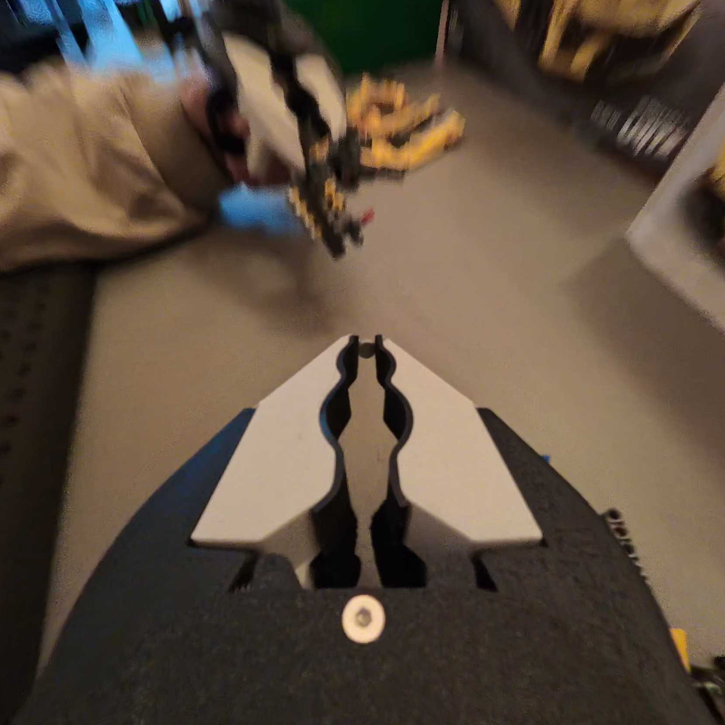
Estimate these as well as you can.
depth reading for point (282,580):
6 cm.
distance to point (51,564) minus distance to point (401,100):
-24 cm.
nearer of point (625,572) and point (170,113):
Point (625,572).
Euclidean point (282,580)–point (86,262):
38 cm.
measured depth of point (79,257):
32 cm.
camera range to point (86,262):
33 cm.
